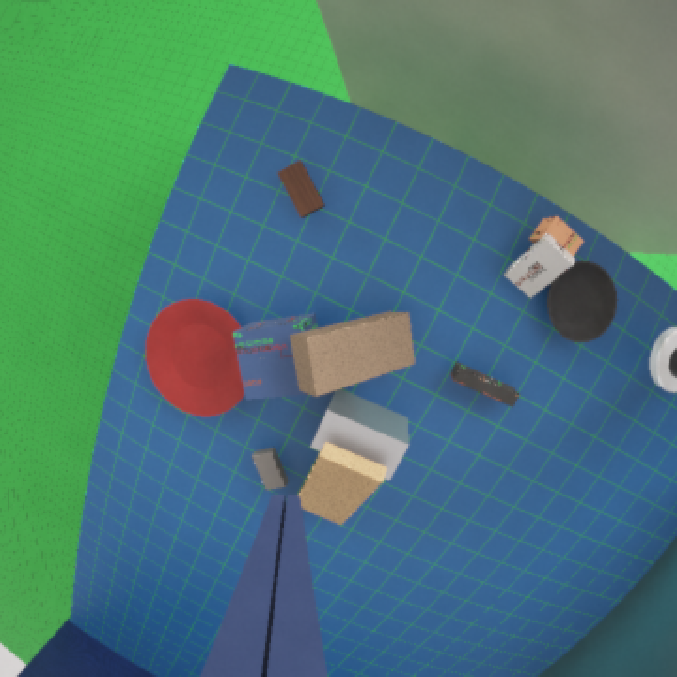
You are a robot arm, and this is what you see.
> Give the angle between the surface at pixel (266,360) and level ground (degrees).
0
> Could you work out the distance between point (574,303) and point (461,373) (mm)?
173
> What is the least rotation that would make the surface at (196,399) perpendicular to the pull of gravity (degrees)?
22
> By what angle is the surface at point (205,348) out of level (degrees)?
0
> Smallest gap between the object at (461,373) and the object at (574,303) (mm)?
88
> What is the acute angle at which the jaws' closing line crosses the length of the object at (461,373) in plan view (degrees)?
23
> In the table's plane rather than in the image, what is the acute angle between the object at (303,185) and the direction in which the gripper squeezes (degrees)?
64
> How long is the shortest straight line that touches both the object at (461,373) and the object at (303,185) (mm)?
249
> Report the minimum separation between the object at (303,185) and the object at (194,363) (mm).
150
